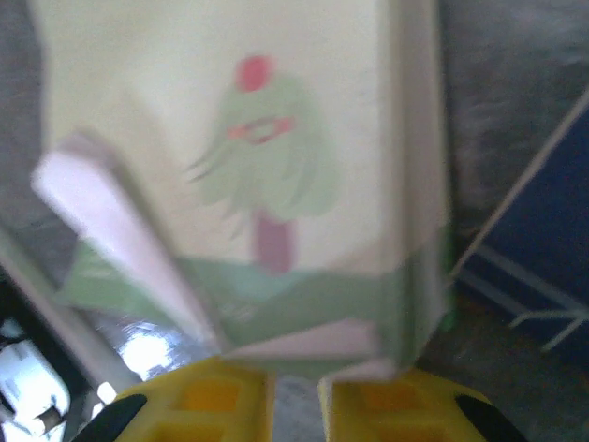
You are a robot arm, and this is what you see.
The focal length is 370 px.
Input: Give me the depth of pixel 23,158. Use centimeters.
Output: 15.3 cm
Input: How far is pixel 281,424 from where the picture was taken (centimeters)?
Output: 10.8 cm
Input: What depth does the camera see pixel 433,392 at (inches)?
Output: 2.6 in
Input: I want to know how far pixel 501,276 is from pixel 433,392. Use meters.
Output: 0.024 m
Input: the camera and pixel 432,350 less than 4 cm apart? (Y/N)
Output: N
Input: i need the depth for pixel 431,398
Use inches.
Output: 2.5 in
